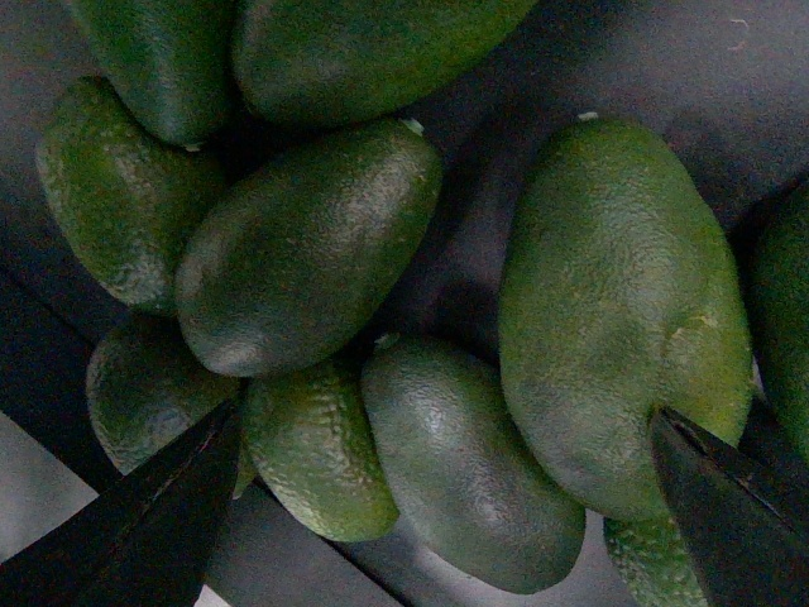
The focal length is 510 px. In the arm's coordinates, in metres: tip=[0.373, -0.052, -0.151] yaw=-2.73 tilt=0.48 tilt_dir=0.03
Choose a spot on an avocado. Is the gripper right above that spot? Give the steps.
Avocado: at (625, 323)
Spot straight below the gripper: (482, 373)
Error right in the picture ≈ 0.030 m
Error up in the picture ≈ 0.021 m
Picture right, in the arm's axes = (cos(yaw), sin(yaw)) = (cos(-2.73), sin(-2.73)) = (-0.916, -0.400)
Picture up, in the arm's axes = (-sin(yaw), cos(yaw)) = (0.400, -0.916)
Move = error right × picture right + error up × picture up = 0.030 × (-0.916, -0.400) + 0.021 × (0.400, -0.916) = (-0.019, -0.031) m
New position = tip + move = (0.373, -0.052) + (-0.019, -0.031) = (0.354, -0.083) m
Distance to move = √((-0.019)² + (-0.031)²) = 0.036 m
Lined up (within 0.02 m)? 0.036 ≥ 0.02, so no
